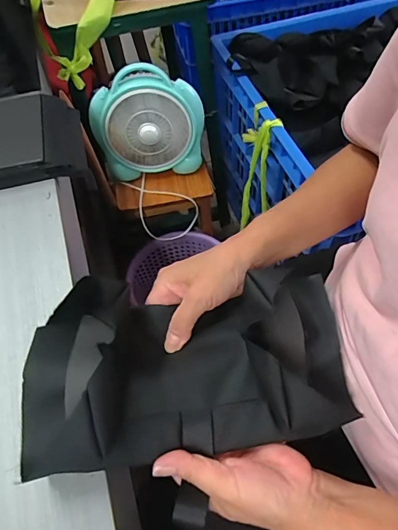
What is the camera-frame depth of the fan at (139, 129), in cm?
89.1
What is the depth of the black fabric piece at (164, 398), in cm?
35.7
